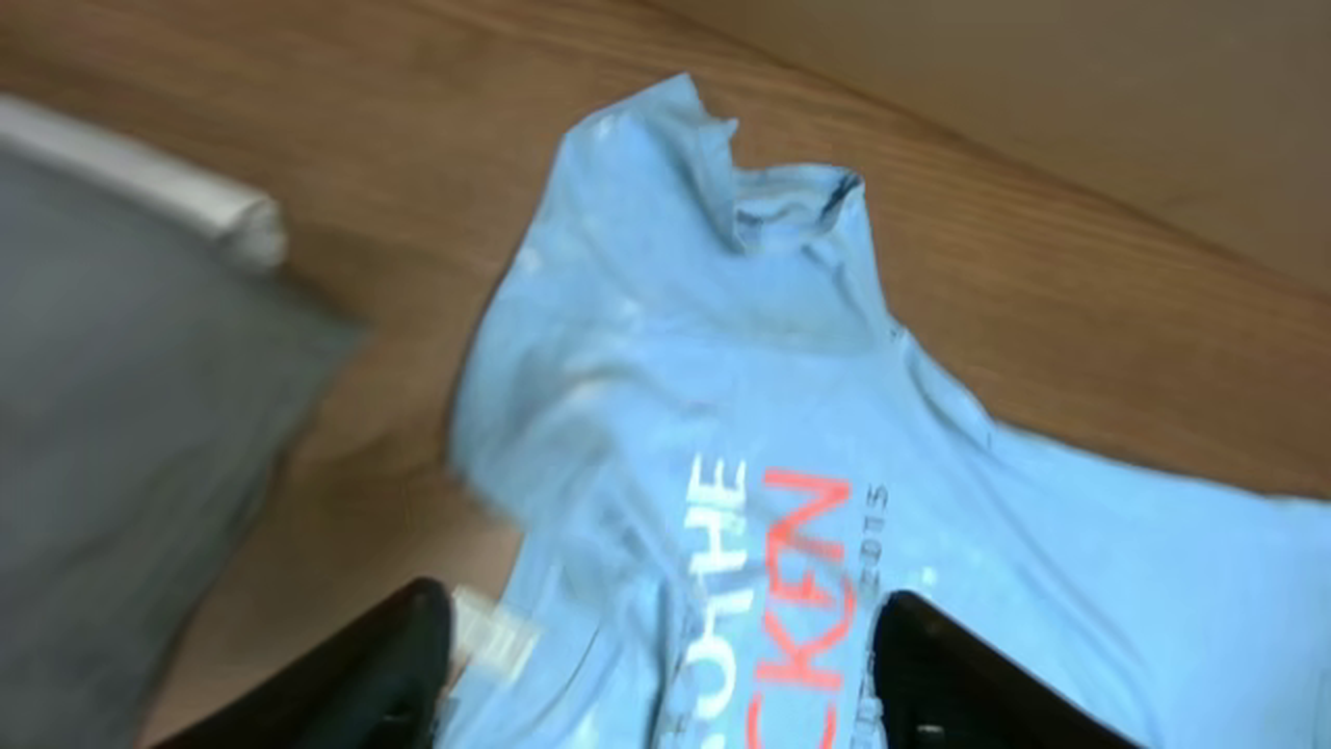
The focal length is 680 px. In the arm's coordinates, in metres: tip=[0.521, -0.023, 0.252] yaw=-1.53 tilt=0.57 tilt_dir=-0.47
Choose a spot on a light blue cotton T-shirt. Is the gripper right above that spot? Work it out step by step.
Light blue cotton T-shirt: at (687, 331)
Spot straight below the gripper: (514, 461)
Gap right in the picture ≈ 0.091 m
Gap up in the picture ≈ 0.067 m
Picture right, in the arm's axes = (cos(yaw), sin(yaw)) = (cos(-1.53), sin(-1.53)) = (0.041, -0.999)
Picture up, in the arm's axes = (-sin(yaw), cos(yaw)) = (0.999, 0.041)
Move = gap right × picture right + gap up × picture up = 0.091 × (0.041, -0.999) + 0.067 × (0.999, 0.041) = (0.071, -0.088) m
New position = tip + move = (0.521, -0.023) + (0.071, -0.088) = (0.592, -0.111) m
Length of the move = √(0.071² + (-0.088)²) = 0.113 m
Lined up (within 0.02 m)? 0.113 ≥ 0.02, so no
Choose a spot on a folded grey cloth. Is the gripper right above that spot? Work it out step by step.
Folded grey cloth: at (125, 417)
Spot straight below the gripper: (514, 461)
Gap right in the picture ≈ -0.144 m
Gap up in the picture ≈ 0.023 m
Picture right, in the arm's axes = (cos(yaw), sin(yaw)) = (cos(-1.53), sin(-1.53)) = (0.041, -0.999)
Picture up, in the arm's axes = (-sin(yaw), cos(yaw)) = (0.999, 0.041)
Move = gap right × picture right + gap up × picture up = -0.144 × (0.041, -0.999) + 0.023 × (0.999, 0.041) = (0.017, 0.145) m
New position = tip + move = (0.521, -0.023) + (0.017, 0.145) = (0.538, 0.122) m
Length of the move = √(0.017² + 0.145²) = 0.146 m
Lined up (within 0.02 m)? 0.146 ≥ 0.02, so no
